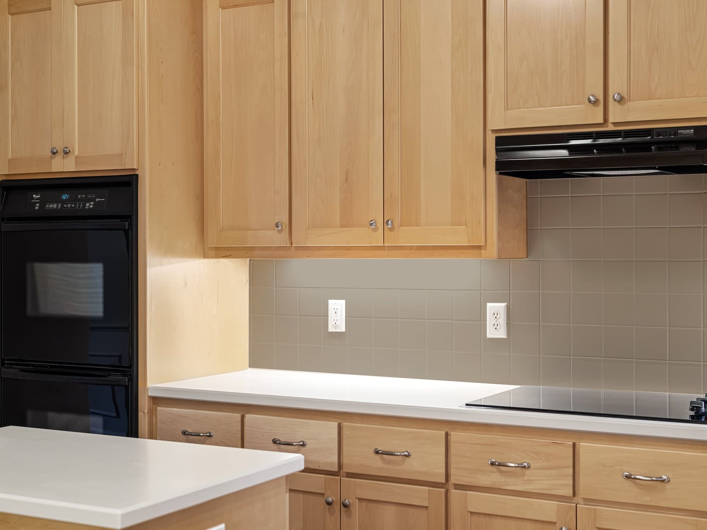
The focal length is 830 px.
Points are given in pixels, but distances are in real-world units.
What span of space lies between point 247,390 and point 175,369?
0.36 m

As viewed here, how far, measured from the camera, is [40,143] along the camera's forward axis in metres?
3.18

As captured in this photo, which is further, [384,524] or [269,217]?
[269,217]

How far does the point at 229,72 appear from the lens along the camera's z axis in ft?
10.3

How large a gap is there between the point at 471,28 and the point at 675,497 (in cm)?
154

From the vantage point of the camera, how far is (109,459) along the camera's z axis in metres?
1.85

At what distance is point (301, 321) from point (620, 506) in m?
1.55

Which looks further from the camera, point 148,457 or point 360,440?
point 360,440

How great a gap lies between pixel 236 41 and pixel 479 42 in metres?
0.96

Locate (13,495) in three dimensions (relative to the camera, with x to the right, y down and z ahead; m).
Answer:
(-0.63, 0.43, 1.54)

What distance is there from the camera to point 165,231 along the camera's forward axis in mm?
3052

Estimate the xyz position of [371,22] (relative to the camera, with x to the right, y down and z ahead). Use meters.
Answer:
(0.06, -0.84, 2.86)

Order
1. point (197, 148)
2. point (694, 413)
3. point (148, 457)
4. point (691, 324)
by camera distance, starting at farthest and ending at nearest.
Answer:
point (197, 148)
point (691, 324)
point (694, 413)
point (148, 457)

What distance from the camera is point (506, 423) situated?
2.40 metres

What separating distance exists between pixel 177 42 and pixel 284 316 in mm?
1161

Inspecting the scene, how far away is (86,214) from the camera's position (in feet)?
10.1

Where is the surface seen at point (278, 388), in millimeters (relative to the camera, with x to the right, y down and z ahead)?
(-267, 440, 2949)

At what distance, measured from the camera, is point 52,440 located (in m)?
2.06

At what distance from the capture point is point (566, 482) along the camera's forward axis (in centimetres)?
232

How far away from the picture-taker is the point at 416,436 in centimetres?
253

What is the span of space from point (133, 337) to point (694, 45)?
6.80ft

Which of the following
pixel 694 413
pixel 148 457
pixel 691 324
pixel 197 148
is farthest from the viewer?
pixel 197 148

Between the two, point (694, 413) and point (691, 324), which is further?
point (691, 324)
